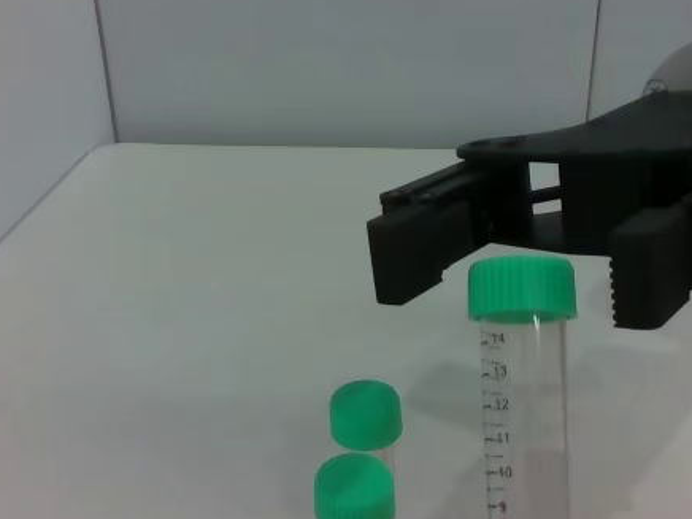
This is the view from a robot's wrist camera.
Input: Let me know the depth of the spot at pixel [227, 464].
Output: 440 millimetres
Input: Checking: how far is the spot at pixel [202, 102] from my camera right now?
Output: 794 millimetres
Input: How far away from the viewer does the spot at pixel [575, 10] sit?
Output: 732 millimetres
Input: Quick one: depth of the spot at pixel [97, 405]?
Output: 478 millimetres
